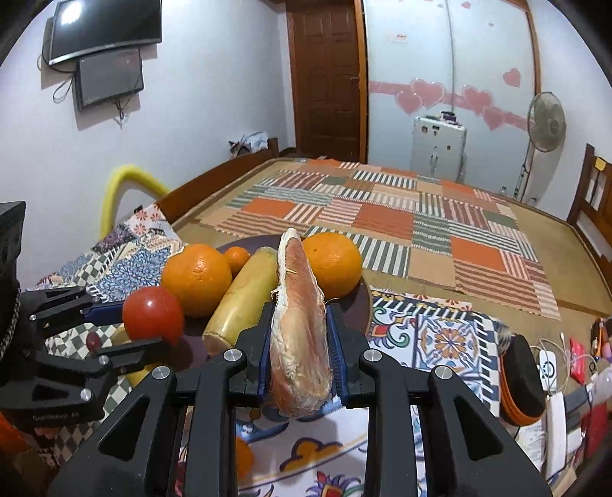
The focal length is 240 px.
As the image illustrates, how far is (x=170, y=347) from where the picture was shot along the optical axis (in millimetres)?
129

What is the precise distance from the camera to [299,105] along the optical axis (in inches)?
92.93

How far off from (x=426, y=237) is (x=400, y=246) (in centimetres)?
10.2

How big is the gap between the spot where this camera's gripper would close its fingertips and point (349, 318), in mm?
69

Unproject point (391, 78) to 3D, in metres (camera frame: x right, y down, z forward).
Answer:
(0.728, -1.375, 1.378)

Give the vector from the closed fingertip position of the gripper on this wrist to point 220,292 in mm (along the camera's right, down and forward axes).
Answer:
(-65, -5, 55)

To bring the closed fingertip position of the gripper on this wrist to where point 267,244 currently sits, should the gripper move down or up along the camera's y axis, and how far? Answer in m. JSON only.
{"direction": "up", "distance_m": 0.047}

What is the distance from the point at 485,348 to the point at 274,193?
861 millimetres

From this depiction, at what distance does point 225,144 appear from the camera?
1.727 m

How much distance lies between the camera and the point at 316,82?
210.7cm

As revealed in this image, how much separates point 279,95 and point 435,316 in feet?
9.112

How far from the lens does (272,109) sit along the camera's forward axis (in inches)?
86.97

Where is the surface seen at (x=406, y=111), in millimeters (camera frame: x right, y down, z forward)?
(851, -1132, 1493)

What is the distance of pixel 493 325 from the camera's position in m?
0.169

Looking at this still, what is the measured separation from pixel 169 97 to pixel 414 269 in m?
1.617

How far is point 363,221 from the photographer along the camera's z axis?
692 millimetres

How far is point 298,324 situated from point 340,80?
8.854ft

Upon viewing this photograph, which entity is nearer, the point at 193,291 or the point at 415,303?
the point at 193,291

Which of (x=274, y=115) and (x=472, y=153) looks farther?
(x=274, y=115)

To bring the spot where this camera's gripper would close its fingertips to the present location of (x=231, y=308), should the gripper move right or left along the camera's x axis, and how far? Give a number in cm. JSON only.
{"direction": "left", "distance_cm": 5.0}

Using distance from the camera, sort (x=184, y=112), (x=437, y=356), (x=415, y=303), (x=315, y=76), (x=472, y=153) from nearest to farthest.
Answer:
(x=437, y=356), (x=415, y=303), (x=184, y=112), (x=472, y=153), (x=315, y=76)

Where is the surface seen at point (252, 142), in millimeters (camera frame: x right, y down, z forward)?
(-368, -890, 1714)

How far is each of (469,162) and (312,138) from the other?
1770mm

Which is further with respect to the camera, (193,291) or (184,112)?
(184,112)

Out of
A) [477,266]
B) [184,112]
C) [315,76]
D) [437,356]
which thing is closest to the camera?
[437,356]

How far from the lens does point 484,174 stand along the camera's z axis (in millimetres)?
1423

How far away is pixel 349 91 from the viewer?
2.035 m
